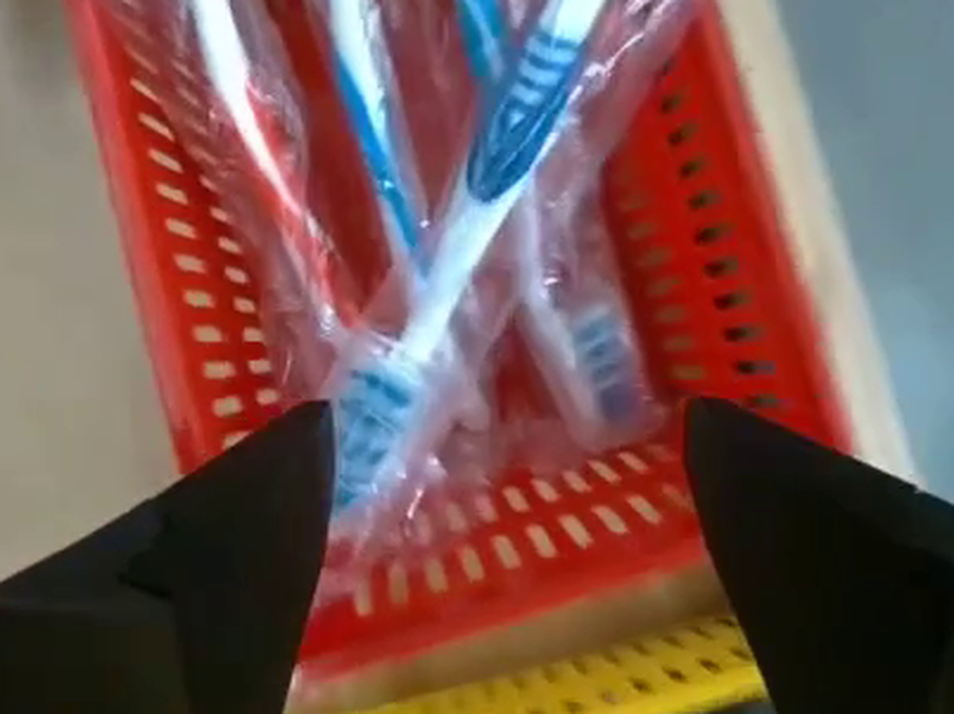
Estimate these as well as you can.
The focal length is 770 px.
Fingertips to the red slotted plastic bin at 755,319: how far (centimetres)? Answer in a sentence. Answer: It measures 6.2 cm.
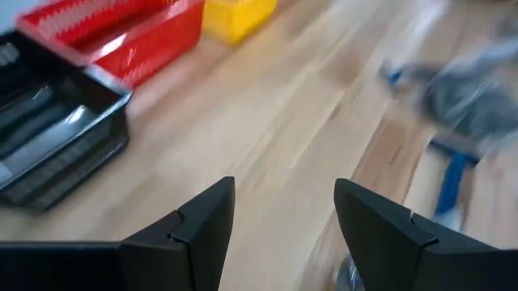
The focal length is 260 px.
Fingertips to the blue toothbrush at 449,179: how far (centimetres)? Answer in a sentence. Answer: It measures 17.1 cm.
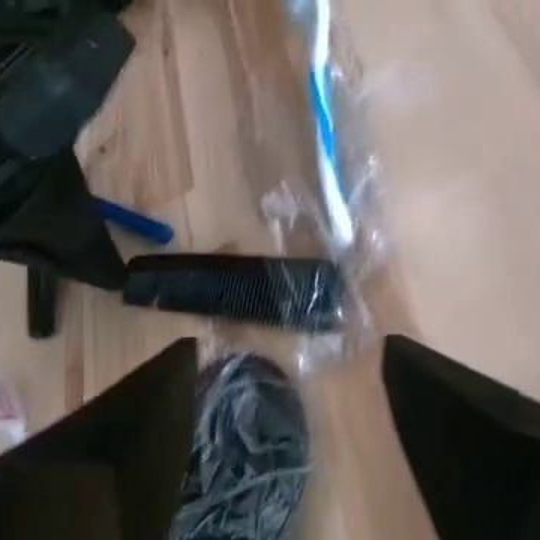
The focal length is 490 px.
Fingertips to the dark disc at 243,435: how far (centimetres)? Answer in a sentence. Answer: It measures 7.2 cm.
